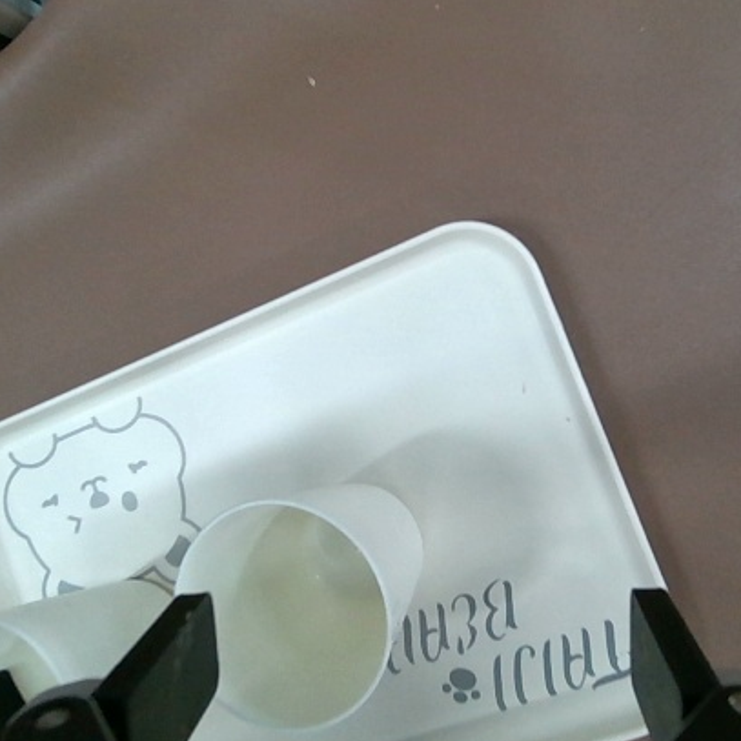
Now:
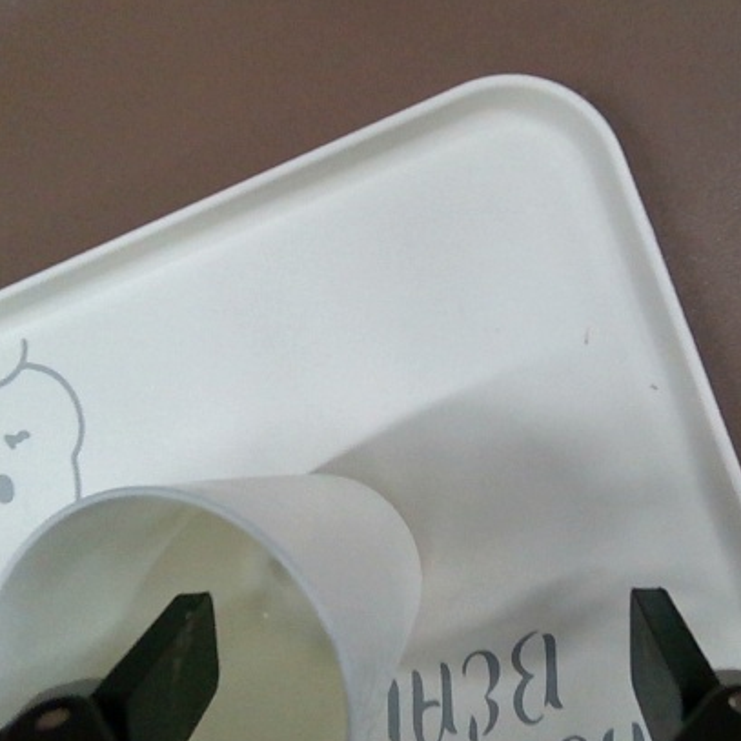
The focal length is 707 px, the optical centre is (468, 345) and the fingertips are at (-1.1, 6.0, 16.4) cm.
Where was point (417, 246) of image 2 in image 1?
[409, 331]
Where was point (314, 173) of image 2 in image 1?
[336, 286]
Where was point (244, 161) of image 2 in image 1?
[290, 273]
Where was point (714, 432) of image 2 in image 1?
[603, 447]
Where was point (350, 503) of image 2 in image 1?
[374, 501]
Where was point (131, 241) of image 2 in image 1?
[215, 333]
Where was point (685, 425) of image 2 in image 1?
[587, 442]
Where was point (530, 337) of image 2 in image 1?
[487, 389]
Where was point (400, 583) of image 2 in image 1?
[409, 555]
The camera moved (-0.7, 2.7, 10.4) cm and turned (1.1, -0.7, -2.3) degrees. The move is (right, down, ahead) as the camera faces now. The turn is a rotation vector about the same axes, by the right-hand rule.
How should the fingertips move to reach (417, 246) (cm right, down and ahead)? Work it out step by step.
In image 1: (409, 331)
Lens distortion: small
With the camera's turn undone = (409, 331) rotated by (-1.1, 0.7, 2.3) degrees = (418, 342)
Parallax in y = 342 - 246 = 96 px
Pixels from centre = 342 - 345 = -3 px
Depth = (focal length × move down - pixels from centre × move ahead) / parallax = (707 × 2.7 - (-3) × 10.4) / 96 = (1908.9 - (-31.2)) / 96 = 1940.1 / 96 = 20.2 cm
Right of the camera = (x - centre x) × depth / focal length = (417 - 468) × 20.2 / 707 = -1.5 cm
Down from the camera = (y - centre y) × depth / focal length = (246 - 345) × 20.2 / 707 = -2.8 cm
Offset = (right, down, depth) - fingertips = (-1.5, -2.8, 20.2) - (-1.1, 6.0, 16.4) = (-0.4, -8.8, 3.8) cm
Would closing now pinch that exact spot? no
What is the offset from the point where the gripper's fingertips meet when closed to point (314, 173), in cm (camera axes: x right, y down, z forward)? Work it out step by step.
In image 1: (336, 286)
Lens distortion: small
With the camera's turn undone = (336, 286) rotated by (-1.1, 0.7, 2.3) degrees = (347, 295)
Parallax in y = 295 - 173 = 122 px
Pixels from centre = 295 - 345 = -50 px
Depth = (focal length × move down - pixels from centre × move ahead) / parallax = (707 × 2.7 - (-50) × 10.4) / 122 = (1908.9 - (-520)) / 122 = 2428.9 / 122 = 19.9 cm
Right of the camera = (x - centre x) × depth / focal length = (314 - 468) × 19.9 / 707 = -4.3 cm
Down from the camera = (y - centre y) × depth / focal length = (173 - 345) × 19.9 / 707 = -4.8 cm
Offset = (right, down, depth) - fingertips = (-4.3, -4.8, 19.9) - (-1.1, 6.0, 16.4) = (-3.2, -10.8, 3.5) cm
Would closing now pinch that exact spot? no
